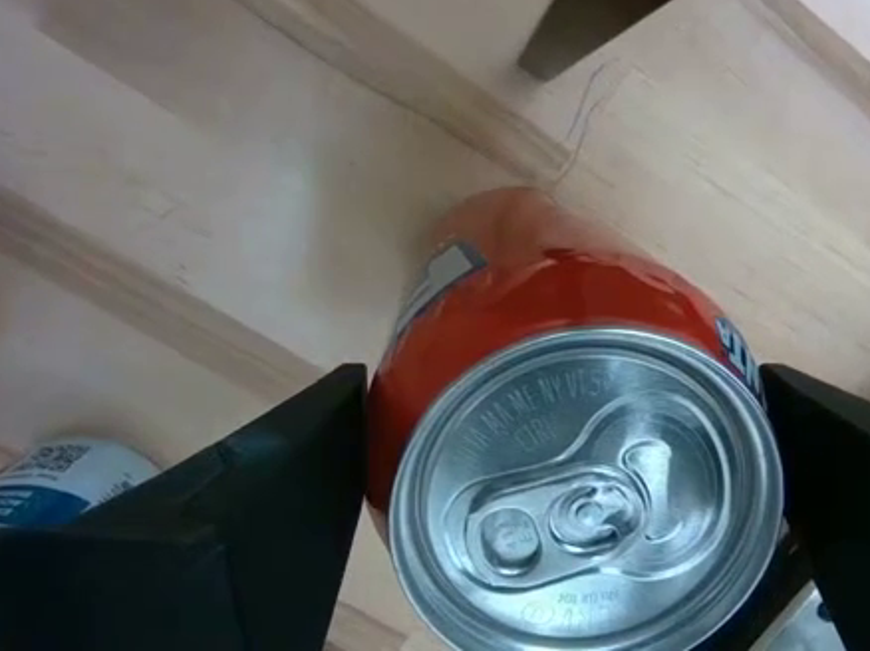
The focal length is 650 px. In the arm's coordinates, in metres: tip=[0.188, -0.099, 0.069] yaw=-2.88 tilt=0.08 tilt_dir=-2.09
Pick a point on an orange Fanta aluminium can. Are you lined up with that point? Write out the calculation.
Orange Fanta aluminium can: pixel (573, 463)
Spot straight below the gripper: (587, 401)
Gap right in the picture ≈ -0.005 m
Gap up in the picture ≈ 0.002 m
Picture right, in the arm's axes = (cos(yaw), sin(yaw)) = (cos(-2.88), sin(-2.88)) = (-0.966, -0.259)
Picture up, in the arm's axes = (-sin(yaw), cos(yaw)) = (0.259, -0.966)
Move = gap right × picture right + gap up × picture up = -0.005 × (-0.966, -0.259) + 0.002 × (0.259, -0.966) = (0.005, -0.001) m
Target = tip + move = (0.188, -0.099) + (0.005, -0.001) = (0.193, -0.100) m
Length of the move = √(0.005² + (-0.001)²) = 0.005 m
Lined up (within 0.02 m)? 0.005 < 0.02, so yes
